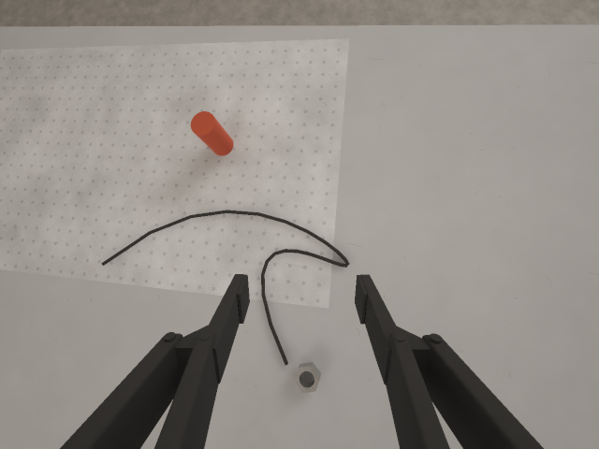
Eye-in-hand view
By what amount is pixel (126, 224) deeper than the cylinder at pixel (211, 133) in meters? Approx. 0.041 meters.
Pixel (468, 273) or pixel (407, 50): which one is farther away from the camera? Pixel (407, 50).
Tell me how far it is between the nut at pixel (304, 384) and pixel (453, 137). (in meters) Approx. 0.253 meters.
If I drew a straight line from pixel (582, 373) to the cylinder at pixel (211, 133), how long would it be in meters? Approx. 0.349 meters.
